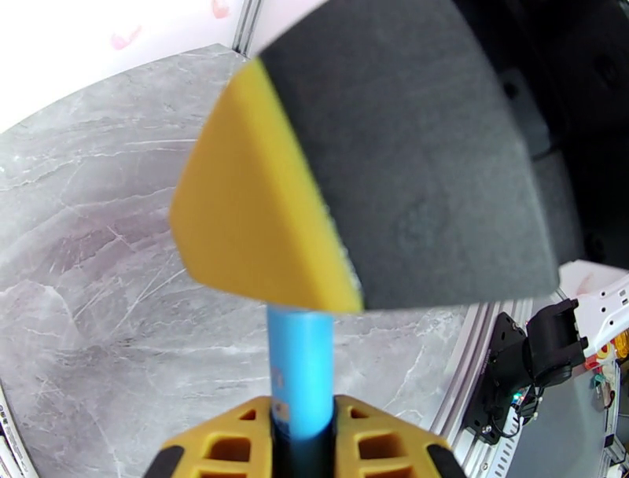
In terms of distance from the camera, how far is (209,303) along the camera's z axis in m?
0.306

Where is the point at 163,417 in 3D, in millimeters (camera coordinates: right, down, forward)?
(-122, 144, 232)

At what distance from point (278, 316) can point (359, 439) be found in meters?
0.036

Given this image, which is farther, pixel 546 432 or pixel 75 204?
pixel 546 432

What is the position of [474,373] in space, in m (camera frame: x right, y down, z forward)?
(0.215, 0.162, 0.357)

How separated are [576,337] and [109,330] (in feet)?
1.532

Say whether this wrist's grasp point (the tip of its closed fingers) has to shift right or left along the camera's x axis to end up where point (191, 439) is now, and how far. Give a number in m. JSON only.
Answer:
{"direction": "left", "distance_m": 0.029}

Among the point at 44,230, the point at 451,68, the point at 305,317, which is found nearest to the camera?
the point at 451,68

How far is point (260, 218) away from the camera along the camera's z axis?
40 millimetres

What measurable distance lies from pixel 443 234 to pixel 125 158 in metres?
0.428

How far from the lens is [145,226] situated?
0.326 m

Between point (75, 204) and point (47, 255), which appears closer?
point (47, 255)

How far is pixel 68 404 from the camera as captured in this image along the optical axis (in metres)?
0.201

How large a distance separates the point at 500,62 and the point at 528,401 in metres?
0.490

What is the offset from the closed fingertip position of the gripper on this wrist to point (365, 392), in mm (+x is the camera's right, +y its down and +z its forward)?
(57, 98, 215)

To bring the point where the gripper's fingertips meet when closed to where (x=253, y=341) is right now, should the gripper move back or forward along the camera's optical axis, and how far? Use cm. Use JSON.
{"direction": "forward", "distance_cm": 21.0}

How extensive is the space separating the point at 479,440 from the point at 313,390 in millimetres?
375

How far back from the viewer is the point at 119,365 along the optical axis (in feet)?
0.793

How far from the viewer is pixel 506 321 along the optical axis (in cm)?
41.7

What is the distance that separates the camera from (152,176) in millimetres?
365

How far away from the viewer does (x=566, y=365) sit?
24.0 centimetres

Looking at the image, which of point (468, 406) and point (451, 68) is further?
point (468, 406)

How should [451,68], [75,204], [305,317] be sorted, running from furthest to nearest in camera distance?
[75,204], [305,317], [451,68]

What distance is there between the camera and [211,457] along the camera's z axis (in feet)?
0.200

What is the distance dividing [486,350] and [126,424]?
17.07 inches

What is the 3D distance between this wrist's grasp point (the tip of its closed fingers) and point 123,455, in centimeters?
22.9

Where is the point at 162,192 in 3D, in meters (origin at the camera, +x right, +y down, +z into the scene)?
(-0.170, -0.065, 0.357)
